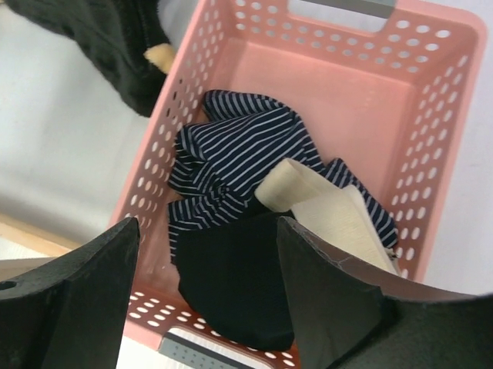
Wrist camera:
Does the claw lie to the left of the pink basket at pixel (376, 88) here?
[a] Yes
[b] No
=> a
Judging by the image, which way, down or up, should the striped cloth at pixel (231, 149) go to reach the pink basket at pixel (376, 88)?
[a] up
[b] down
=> a
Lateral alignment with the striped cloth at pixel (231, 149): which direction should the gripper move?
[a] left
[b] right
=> b
